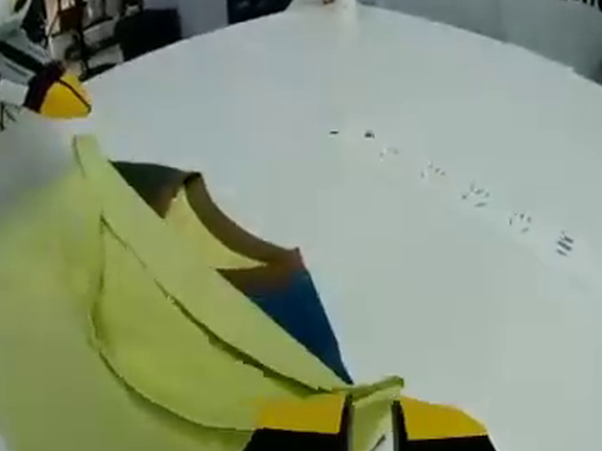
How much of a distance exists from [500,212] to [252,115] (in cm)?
26.0

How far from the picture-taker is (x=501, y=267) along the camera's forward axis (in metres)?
0.21

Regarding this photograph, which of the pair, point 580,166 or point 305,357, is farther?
point 580,166

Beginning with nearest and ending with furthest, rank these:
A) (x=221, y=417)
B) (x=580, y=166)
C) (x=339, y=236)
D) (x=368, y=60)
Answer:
(x=221, y=417) < (x=339, y=236) < (x=580, y=166) < (x=368, y=60)

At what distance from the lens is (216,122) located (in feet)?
1.19

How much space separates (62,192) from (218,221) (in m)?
0.16

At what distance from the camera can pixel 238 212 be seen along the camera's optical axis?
261 mm

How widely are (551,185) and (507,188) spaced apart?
0.06 m

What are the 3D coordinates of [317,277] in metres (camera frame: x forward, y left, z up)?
(0.217, -0.010, -0.031)

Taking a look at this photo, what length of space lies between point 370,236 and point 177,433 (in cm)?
16.9

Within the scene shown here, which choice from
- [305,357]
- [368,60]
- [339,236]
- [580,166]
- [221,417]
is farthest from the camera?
[368,60]

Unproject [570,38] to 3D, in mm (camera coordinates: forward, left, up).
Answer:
(1539, -1582, 1186)

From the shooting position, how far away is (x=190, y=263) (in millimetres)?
221

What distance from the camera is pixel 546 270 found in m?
0.21

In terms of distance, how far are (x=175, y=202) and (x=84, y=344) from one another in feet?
0.42

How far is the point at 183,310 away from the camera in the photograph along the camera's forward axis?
0.647 ft

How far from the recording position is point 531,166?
0.974ft

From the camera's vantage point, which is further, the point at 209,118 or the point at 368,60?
the point at 368,60

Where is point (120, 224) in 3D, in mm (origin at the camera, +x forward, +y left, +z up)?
(246, 135, 1)

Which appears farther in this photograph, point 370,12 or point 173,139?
point 370,12

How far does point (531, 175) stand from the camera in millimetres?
286

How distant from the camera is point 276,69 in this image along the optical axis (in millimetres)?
467

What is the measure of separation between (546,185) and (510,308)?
0.514ft
